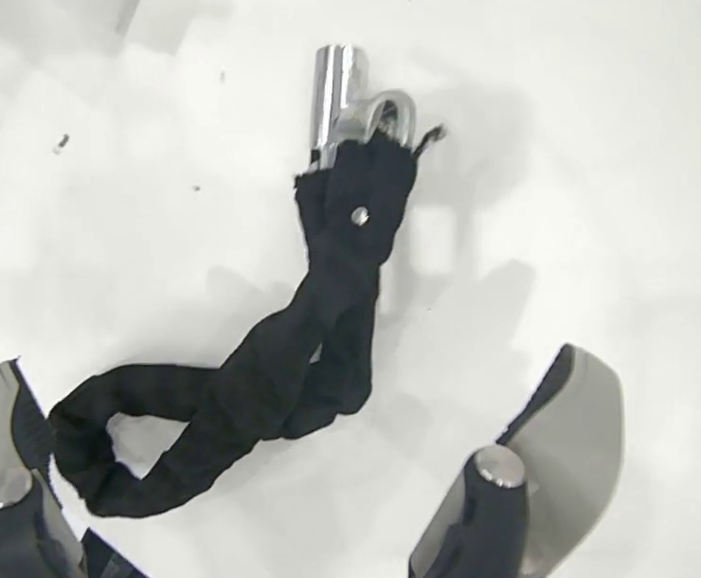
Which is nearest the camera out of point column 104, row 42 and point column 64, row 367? point column 104, row 42
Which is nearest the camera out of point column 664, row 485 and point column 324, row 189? point column 324, row 189
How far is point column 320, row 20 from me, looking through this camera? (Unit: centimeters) 18
